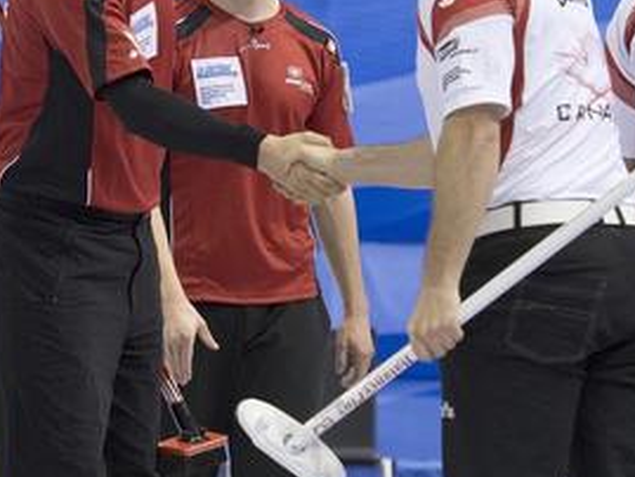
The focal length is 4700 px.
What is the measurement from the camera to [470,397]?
9202mm

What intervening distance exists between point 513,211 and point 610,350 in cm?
34

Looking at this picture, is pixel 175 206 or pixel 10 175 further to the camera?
pixel 175 206

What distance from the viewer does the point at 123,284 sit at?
10.1 m

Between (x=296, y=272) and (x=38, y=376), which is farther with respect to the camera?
(x=296, y=272)

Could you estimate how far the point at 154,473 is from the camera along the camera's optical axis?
1043cm

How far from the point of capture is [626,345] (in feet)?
30.6

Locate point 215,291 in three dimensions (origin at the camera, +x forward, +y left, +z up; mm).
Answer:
(11664, 252, -132)

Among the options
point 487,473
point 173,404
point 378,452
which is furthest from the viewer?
point 378,452

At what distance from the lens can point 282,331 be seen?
1168 cm

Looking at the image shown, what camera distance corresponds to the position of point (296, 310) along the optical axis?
11.7 meters

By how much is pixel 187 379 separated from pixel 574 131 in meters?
2.26

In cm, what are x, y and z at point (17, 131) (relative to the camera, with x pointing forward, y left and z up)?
(1002, 64, 23)

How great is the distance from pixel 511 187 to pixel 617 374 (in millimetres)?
437

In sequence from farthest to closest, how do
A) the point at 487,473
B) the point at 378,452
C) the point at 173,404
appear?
the point at 378,452 > the point at 173,404 > the point at 487,473

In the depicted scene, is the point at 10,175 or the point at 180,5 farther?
the point at 180,5

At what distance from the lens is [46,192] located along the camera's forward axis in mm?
9942

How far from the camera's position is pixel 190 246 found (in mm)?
11778

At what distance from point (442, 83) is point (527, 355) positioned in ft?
1.89

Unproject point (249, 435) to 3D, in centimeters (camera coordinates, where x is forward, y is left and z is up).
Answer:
(1059, 15, -44)

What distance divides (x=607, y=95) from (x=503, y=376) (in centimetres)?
68

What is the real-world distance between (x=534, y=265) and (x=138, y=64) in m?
1.11

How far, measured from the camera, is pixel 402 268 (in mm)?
17077
